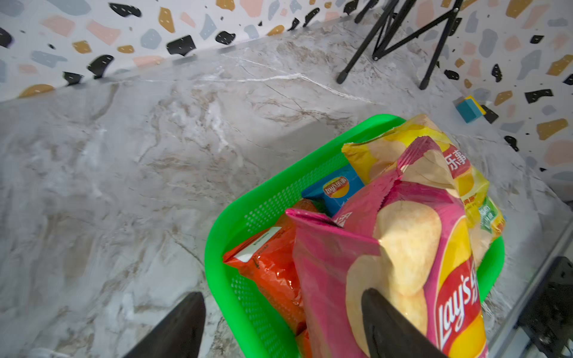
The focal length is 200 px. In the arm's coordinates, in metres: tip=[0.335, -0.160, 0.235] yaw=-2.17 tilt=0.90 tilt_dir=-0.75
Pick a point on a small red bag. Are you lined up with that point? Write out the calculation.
Small red bag: at (270, 265)
Where the gripper would land if lowered vertically: (257, 289)
Error right in the picture ≈ 0.011 m
Error up in the picture ≈ 0.022 m
Picture right, in the arm's axes = (cos(yaw), sin(yaw)) = (cos(-2.17), sin(-2.17)) = (-0.564, -0.826)
Picture up, in the arm's axes = (-sin(yaw), cos(yaw)) = (0.826, -0.564)
Move = error right × picture right + error up × picture up = 0.011 × (-0.564, -0.826) + 0.022 × (0.826, -0.564) = (0.012, -0.021) m
Goal = tip + move = (0.335, -0.160) + (0.012, -0.021) = (0.347, -0.181) m
Distance to move = √(0.012² + (-0.021)²) = 0.024 m
Lined up (within 0.02 m)? 0.024 ≥ 0.02, so no
